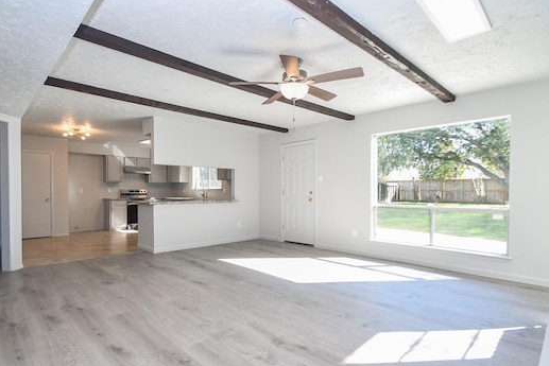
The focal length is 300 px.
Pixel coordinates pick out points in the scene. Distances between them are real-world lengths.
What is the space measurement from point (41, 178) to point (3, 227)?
10.4 ft

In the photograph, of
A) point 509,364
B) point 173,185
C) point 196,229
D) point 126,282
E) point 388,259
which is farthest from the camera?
point 173,185

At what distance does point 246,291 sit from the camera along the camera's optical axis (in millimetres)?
3396

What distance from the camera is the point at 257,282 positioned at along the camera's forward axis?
370 cm

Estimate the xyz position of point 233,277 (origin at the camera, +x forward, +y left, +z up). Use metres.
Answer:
(3.92, 0.54, -1.24)

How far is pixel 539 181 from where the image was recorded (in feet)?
12.1

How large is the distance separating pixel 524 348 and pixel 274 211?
16.4ft

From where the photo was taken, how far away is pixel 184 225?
18.8 feet

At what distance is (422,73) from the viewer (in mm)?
3318

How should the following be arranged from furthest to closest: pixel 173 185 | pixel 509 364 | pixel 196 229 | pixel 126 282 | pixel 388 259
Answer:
pixel 173 185, pixel 196 229, pixel 388 259, pixel 126 282, pixel 509 364

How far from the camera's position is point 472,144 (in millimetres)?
4352

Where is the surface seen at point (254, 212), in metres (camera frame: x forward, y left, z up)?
(7.09, 0.48, -0.71)

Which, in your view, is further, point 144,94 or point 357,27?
point 144,94

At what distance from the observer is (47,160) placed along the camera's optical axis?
702cm

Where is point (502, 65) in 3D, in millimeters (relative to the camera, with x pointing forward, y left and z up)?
(3228, -2386, 1229)

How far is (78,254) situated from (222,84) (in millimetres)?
4070

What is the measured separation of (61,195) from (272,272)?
19.8 ft

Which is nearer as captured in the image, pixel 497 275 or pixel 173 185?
pixel 497 275

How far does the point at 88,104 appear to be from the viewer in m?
4.43

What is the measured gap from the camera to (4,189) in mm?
4190

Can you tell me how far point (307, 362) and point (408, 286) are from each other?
206 centimetres

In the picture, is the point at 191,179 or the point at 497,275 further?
the point at 191,179

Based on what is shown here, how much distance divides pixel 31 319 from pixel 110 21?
261cm
